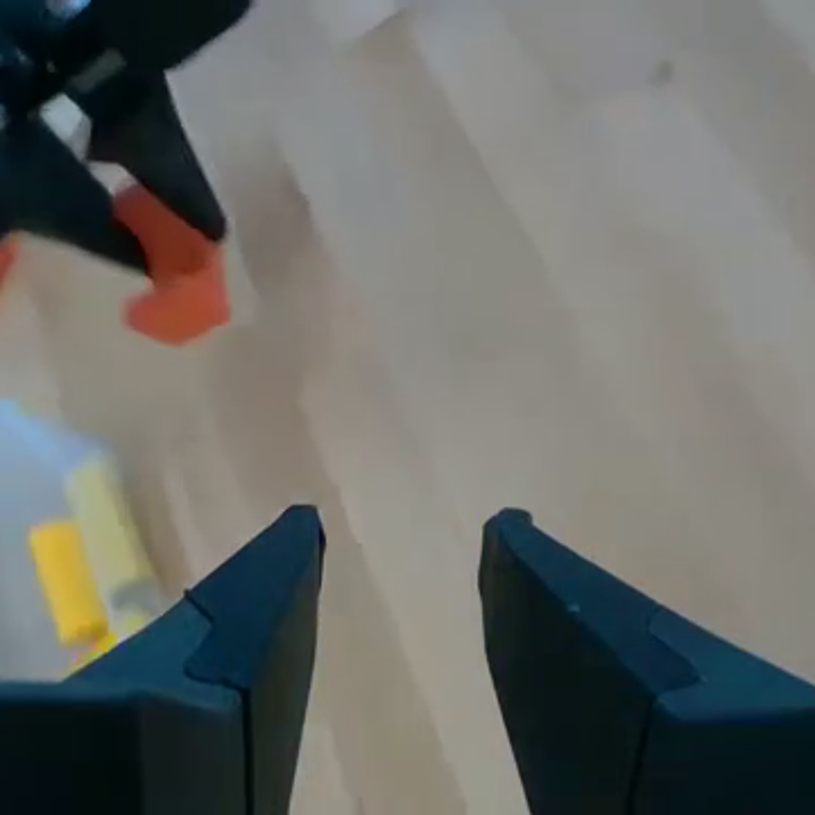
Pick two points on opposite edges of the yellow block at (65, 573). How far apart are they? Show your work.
Real span ~ 6.6 cm
Endpoints: (50, 524), (87, 640)
Apparent span = sqrt((87 - 50)**2 + (640 - 524)**2) = 122 px
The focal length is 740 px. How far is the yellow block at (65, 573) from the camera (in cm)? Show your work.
Depth = focal length * real span / apparent span = 740 * 6.6 / 122 = 40.0 cm
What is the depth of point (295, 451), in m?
0.387
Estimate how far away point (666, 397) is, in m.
0.322
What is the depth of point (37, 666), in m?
0.423
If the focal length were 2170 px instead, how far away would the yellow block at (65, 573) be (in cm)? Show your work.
Depth = focal length * real span / apparent span = 2170 * 6.6 / 122 = 117.4 cm
